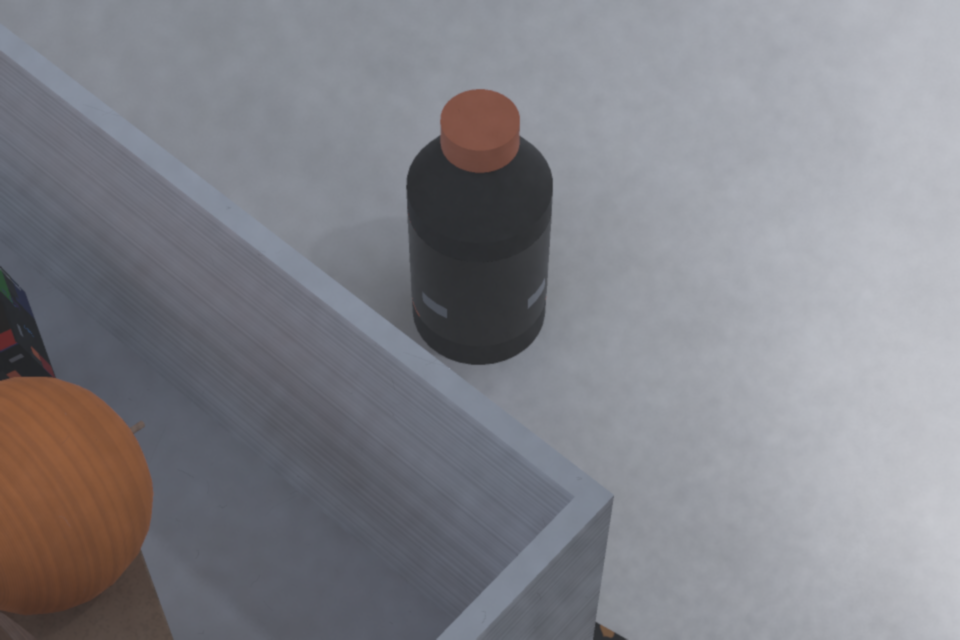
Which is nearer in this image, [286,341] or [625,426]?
[286,341]

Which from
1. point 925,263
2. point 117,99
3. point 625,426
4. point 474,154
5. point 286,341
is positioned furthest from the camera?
point 117,99

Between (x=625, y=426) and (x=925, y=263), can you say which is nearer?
(x=625, y=426)

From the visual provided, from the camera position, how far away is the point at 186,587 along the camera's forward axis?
2.201 ft

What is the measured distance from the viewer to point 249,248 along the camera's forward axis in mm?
559

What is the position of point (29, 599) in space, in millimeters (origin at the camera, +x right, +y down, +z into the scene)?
(-141, 88, 540)

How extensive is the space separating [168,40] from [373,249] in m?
0.163

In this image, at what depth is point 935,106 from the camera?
2.673ft

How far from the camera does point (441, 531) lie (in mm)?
606

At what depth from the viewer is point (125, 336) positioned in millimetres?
723

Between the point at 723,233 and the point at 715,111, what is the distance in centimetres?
7.2

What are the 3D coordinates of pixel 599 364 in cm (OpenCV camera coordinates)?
(5.1, 1.9, 73.4)

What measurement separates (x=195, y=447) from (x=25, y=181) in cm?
12.7

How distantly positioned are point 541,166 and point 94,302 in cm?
20.0

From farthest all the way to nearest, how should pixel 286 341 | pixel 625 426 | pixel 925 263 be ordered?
pixel 925 263, pixel 625 426, pixel 286 341

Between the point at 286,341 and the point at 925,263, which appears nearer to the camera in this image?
the point at 286,341

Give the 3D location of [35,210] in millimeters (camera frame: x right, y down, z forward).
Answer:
(-180, -44, 696)

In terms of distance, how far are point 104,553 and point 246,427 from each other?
152 millimetres

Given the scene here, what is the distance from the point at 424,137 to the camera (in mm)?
803

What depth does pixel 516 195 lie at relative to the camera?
2.156 ft

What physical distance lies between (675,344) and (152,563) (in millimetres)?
238

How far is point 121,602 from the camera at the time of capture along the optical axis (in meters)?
0.582

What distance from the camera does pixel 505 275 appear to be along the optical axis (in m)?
0.682
